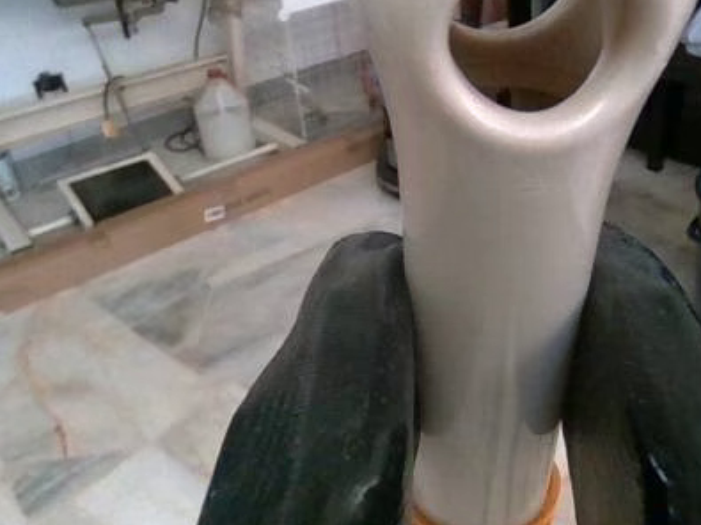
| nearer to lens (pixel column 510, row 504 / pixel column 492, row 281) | pixel column 492, row 281 |
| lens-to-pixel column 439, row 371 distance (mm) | 83 |
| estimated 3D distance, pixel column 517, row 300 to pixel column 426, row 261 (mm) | 10 |
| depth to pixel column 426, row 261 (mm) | 75 |
